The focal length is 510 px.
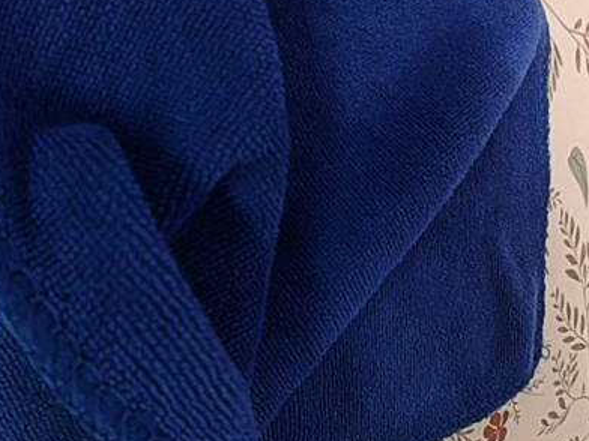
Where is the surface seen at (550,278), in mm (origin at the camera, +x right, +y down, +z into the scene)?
(93, 20, 169)

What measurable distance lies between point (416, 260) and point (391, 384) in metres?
0.034

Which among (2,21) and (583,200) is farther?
(583,200)

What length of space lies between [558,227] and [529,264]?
0.026m

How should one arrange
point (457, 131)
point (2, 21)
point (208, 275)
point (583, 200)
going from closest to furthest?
point (2, 21) < point (208, 275) < point (457, 131) < point (583, 200)

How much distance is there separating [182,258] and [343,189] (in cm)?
4.2

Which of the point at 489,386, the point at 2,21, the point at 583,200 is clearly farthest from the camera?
the point at 583,200

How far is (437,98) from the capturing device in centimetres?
12.2

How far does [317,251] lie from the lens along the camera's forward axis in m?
0.109

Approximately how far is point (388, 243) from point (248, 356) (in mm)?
40

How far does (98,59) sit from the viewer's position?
0.076 m

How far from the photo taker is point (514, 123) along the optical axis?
149 mm

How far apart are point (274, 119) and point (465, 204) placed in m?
0.072

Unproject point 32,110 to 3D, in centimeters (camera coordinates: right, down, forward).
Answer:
(-4.0, -1.7, 7.0)

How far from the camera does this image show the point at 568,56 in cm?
16.9

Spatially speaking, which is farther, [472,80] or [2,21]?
[472,80]

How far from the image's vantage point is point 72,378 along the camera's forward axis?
60 millimetres

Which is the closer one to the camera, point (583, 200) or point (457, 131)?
point (457, 131)

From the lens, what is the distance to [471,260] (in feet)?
0.469

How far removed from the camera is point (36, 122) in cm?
7.1

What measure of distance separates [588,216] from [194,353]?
0.563 ft

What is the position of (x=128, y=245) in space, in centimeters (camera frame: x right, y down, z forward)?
(-2.3, 0.3, 6.9)

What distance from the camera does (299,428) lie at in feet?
0.394
